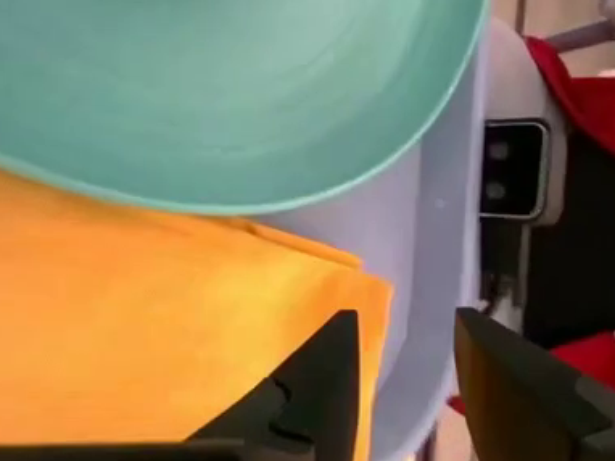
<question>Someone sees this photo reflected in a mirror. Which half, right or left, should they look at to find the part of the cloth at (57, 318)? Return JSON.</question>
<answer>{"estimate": "right"}</answer>
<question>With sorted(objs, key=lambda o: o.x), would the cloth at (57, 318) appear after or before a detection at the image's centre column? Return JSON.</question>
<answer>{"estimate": "before"}</answer>
